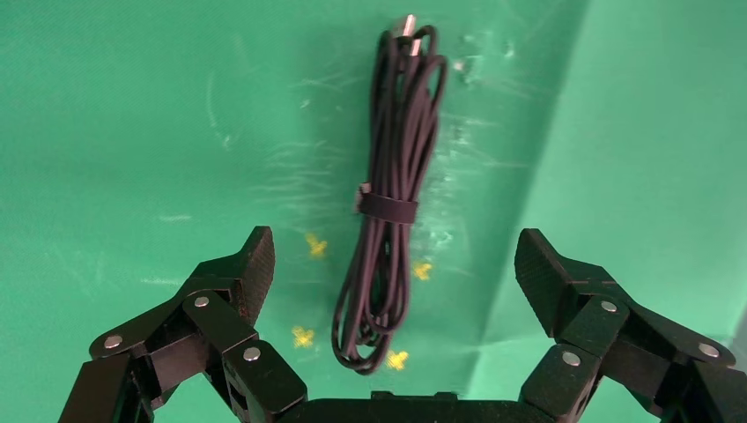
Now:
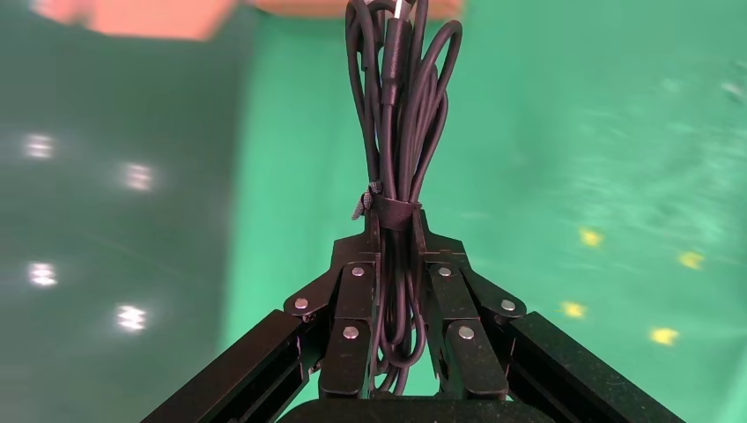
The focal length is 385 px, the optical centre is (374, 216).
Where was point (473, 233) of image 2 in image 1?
[170, 242]
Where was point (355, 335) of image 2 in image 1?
on the gripper
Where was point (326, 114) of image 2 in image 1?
out of view
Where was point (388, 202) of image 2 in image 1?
moved
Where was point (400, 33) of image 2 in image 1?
moved
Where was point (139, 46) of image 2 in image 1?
out of view
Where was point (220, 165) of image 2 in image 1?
out of view
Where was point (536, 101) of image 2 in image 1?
[237, 60]
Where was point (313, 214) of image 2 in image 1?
out of view
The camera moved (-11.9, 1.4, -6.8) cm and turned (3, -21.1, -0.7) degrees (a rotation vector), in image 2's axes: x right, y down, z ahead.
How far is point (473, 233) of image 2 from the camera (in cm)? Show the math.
Match in image 1: (170, 242)
Lens distortion: small
Corrected for the turn = (170, 242) rotated by (-3, 21.1, 0.7) degrees = (327, 257)
Shift in x = 327 - 473 = -146 px
Pixels from centre = 327 - 374 = -47 px
Depth = (focal length · move right - pixels from centre · move ahead) / shift = (385 · (-11.9) - (-47) · (-6.8)) / (-146) = (-4581.5 - 319.6) / (-146) = -4901.1 / (-146) = 33.6 cm
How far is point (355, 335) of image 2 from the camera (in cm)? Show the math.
Match in image 1: it moves with the camera, so can't triangulate
Estimated depth ≈ 9.4 cm
